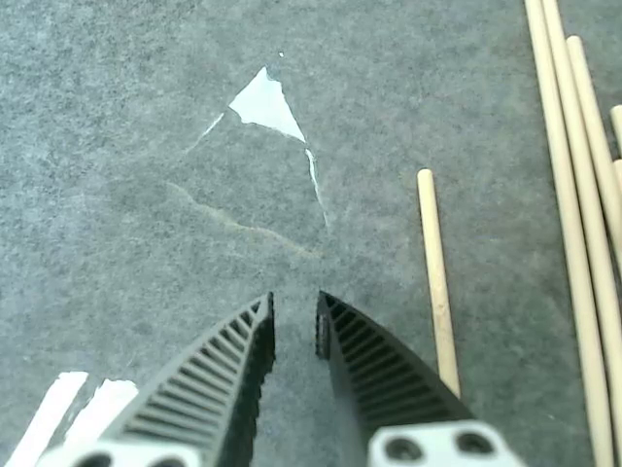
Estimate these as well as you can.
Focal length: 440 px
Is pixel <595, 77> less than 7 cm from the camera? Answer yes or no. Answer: no
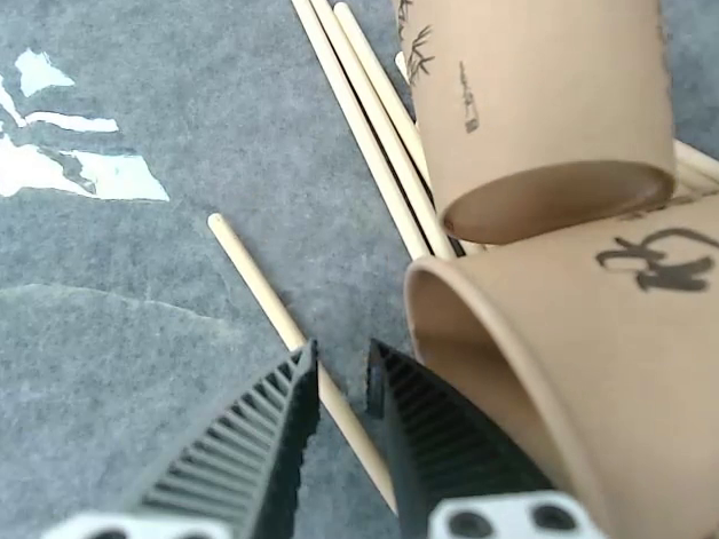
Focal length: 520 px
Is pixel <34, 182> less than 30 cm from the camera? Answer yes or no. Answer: yes
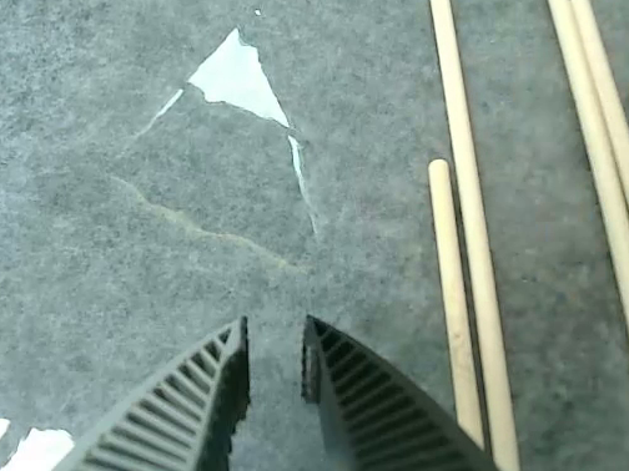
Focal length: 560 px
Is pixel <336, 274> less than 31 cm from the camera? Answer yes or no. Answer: yes
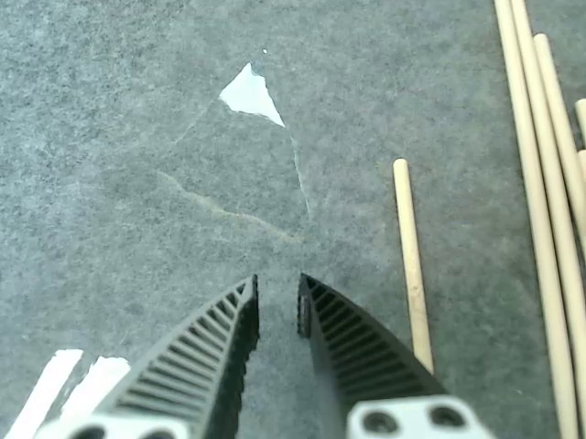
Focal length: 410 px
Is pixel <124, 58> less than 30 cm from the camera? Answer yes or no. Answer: yes
